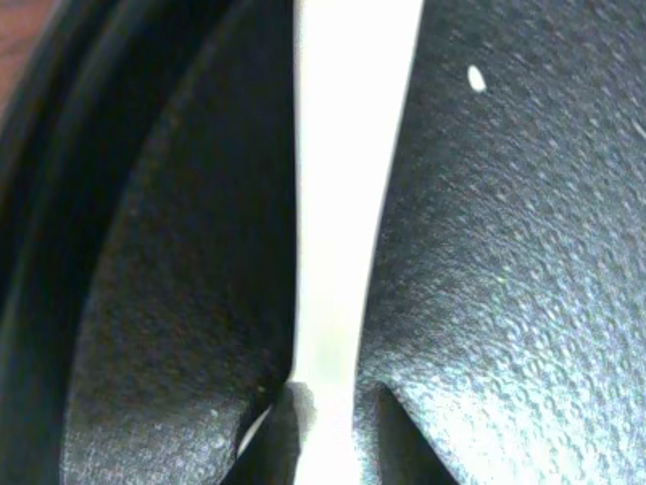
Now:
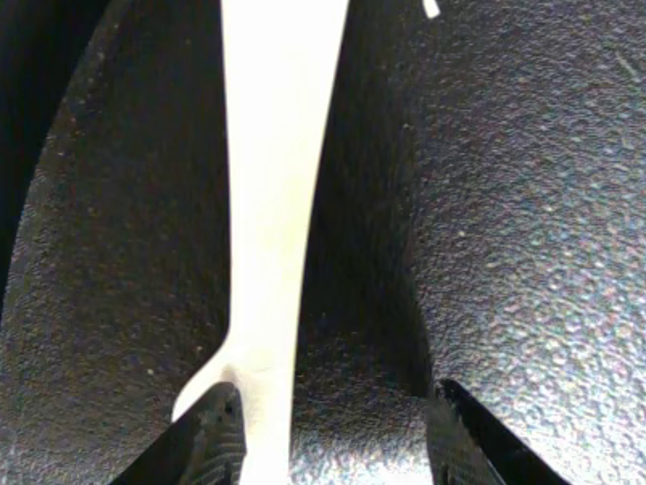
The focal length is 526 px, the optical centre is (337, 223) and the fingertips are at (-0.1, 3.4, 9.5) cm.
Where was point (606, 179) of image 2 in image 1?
[623, 230]
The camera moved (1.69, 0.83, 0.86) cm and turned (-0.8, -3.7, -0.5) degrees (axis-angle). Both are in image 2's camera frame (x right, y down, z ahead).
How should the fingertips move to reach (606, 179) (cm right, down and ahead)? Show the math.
Match in image 1: (623, 230)
Lens distortion: small
With the camera's turn undone = (623, 230) rotated by (0.8, 3.7, 0.5) degrees = (669, 226)
Shift in x = 669 − 606 = 63 px
Pixels from centre = 669 − 337 = 332 px
Depth = (focal length × move right − pixels from centre × move ahead) ÷ shift = (526 × 1.69 − 332 × 0.86) ÷ 63 = (888.94 − 285.52) ÷ 63 = 603.42 ÷ 63 = 9.6 cm
Right of the camera = (x − centre x) × depth ÷ focal length = (606 − 337) × 9.6 ÷ 526 = 4.9 cm
Down from the camera = (y − centre y) × depth ÷ focal length = (179 − 223) × 9.6 ÷ 526 = -0.8 cm
Offset = (right, down, depth) − fingertips = (4.9, -0.8, 9.6) − (-0.1, 3.4, 9.5) = (5.0, -4.2, 0.1) cm
Between the fingers? no
